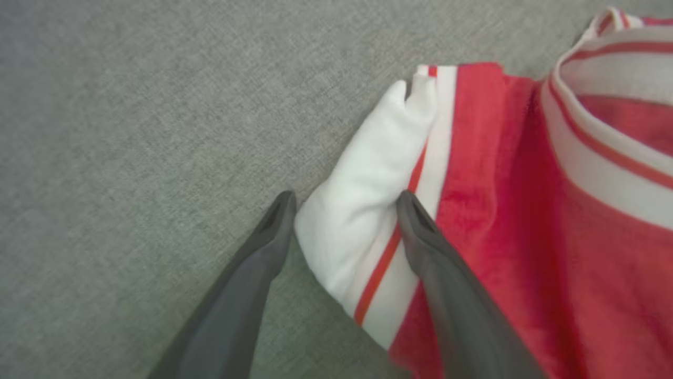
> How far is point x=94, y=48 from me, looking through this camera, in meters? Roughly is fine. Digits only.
0.10
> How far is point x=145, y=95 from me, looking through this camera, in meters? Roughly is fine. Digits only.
0.10
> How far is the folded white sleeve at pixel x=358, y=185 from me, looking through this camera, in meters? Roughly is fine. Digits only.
0.09
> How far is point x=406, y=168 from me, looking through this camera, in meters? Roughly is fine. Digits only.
0.09
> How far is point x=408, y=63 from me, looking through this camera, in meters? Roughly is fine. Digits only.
0.11
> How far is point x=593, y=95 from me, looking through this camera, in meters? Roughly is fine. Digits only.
0.08
